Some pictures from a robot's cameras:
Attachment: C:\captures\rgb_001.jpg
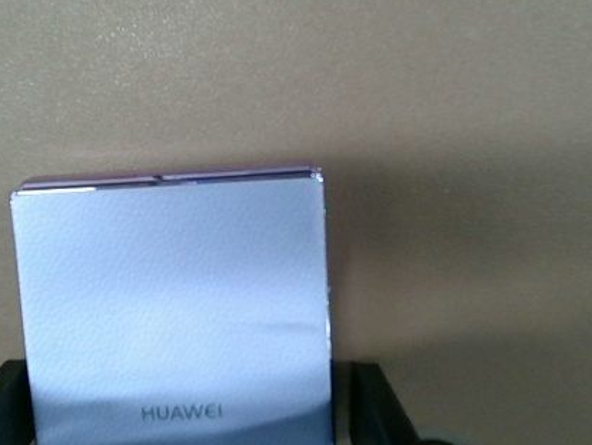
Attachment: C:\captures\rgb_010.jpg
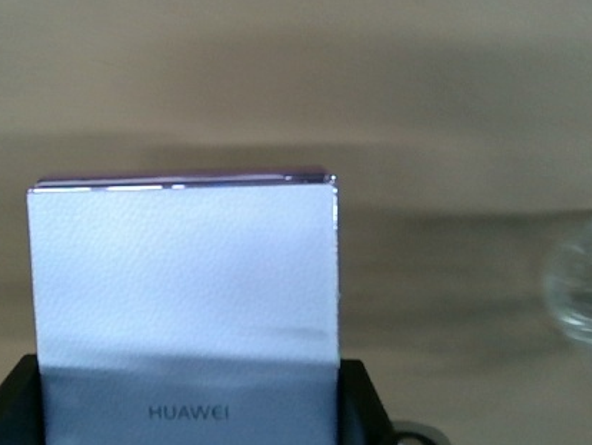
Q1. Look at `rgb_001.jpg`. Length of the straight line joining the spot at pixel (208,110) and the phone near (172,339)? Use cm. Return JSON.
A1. {"answer_cm": 5.8}

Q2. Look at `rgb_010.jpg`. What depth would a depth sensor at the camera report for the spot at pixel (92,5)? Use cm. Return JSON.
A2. {"answer_cm": 18.5}

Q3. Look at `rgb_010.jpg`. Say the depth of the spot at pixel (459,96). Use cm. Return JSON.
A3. {"answer_cm": 21.6}

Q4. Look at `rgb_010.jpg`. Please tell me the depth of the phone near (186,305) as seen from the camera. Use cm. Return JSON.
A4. {"answer_cm": 13.4}

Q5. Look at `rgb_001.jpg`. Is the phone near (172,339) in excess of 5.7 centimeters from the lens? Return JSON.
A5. {"answer": true}

